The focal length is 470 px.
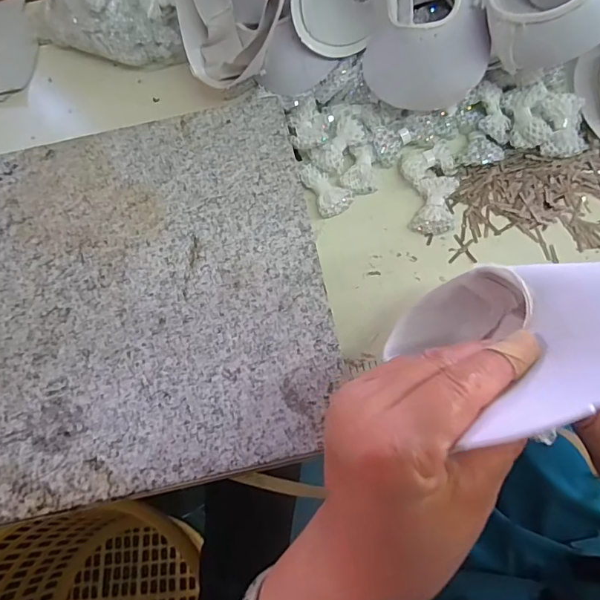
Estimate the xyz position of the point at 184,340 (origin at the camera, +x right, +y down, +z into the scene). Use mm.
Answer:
(-84, 28, 348)

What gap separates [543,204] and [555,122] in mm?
72

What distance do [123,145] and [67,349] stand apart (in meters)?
0.18

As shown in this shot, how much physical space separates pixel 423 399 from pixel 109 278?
27.6cm

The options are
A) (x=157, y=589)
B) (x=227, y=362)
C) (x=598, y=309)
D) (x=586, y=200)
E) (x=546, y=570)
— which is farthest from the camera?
(x=157, y=589)

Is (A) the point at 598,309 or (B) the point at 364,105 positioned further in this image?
(B) the point at 364,105

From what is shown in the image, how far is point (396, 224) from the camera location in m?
0.39

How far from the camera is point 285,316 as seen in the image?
347 millimetres

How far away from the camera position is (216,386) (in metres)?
0.34

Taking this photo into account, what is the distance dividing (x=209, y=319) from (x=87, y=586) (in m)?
0.93

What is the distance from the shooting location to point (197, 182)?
0.39 meters

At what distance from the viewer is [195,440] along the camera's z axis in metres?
0.33

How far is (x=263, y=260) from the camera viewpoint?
362mm

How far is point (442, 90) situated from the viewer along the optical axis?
360 millimetres

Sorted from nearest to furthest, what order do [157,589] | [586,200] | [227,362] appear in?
[227,362] → [586,200] → [157,589]

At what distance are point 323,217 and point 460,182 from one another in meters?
0.12

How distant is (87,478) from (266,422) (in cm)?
12.3

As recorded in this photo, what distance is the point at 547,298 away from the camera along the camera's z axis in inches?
8.42

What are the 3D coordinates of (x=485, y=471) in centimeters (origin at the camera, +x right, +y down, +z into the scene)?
(7.5, 6.8, 19.6)

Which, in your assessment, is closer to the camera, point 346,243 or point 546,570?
point 346,243

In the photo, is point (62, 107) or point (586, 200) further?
point (62, 107)

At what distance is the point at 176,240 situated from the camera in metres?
0.37

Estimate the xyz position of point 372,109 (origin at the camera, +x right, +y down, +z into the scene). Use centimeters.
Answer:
(6.4, -16.9, 39.9)
